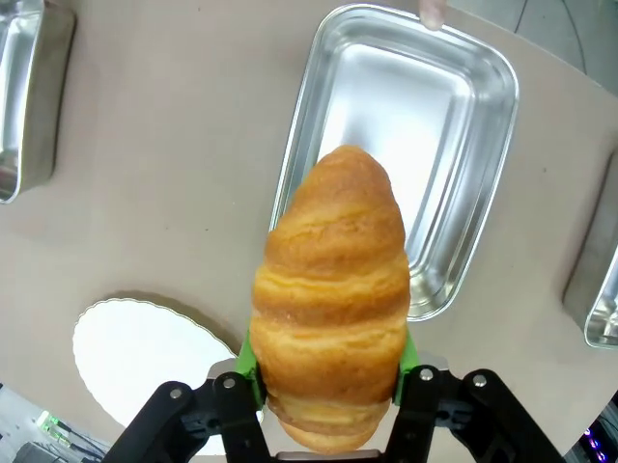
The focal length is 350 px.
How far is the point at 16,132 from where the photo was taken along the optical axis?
24.8 cm

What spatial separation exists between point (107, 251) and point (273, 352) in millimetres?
250

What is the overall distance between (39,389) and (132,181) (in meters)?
0.394

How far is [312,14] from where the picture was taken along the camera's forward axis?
0.212 m

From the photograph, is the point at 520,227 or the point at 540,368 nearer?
the point at 520,227

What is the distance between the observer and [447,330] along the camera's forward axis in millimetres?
288

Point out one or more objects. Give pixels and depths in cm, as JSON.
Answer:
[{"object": "container", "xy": [386, 87], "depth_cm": 22.5}, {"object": "bread", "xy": [333, 290], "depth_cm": 10.3}]

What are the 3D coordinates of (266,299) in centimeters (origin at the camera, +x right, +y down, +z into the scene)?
(-1.4, 2.0, 11.0)

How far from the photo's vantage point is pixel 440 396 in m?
0.094

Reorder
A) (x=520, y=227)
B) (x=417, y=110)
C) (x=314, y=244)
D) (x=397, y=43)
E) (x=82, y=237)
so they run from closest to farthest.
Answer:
(x=314, y=244)
(x=397, y=43)
(x=417, y=110)
(x=520, y=227)
(x=82, y=237)

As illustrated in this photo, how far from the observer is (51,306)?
1.029 ft

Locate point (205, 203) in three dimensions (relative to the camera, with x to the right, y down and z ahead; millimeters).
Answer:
(-82, -28, 264)

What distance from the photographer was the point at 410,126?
9.21 inches

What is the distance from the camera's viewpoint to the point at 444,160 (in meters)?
0.240

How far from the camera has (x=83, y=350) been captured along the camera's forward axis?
31.5 centimetres

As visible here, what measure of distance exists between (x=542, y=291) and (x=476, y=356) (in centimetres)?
8.8

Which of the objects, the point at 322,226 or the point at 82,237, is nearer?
the point at 322,226
